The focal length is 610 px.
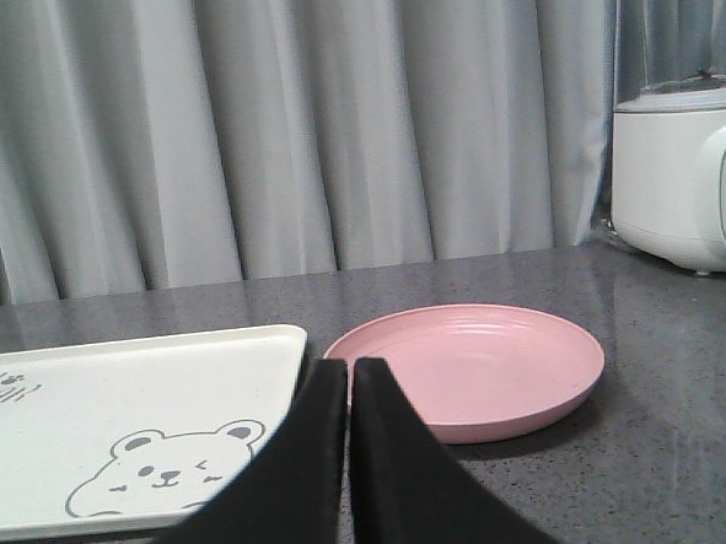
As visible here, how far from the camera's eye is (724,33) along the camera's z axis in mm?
637

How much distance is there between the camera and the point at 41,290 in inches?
32.52

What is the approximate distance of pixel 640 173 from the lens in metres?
0.655

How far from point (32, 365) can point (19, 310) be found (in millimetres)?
251

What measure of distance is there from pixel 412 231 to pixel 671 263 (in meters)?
0.302

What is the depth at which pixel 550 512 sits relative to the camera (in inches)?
12.62

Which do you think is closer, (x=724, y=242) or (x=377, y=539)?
(x=377, y=539)

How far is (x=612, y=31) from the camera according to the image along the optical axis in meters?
0.717

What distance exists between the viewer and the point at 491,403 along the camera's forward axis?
0.420 meters

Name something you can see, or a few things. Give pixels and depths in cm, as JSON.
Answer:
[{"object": "white appliance", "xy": [684, 184], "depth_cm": 59.7}, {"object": "round pink plate", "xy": [476, 367], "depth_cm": 47.4}]

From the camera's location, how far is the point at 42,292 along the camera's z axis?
82.7 centimetres

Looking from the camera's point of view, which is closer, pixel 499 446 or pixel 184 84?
pixel 499 446

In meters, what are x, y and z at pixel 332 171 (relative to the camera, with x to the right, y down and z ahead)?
(-0.040, -0.132, 0.793)

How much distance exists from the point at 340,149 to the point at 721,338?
1.574ft

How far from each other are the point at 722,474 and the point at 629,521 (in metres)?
0.068

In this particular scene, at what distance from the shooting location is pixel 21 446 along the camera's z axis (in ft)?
1.436

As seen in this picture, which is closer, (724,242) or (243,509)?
(243,509)

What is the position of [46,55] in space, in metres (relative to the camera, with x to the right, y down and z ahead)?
(-0.395, -0.270, 0.749)
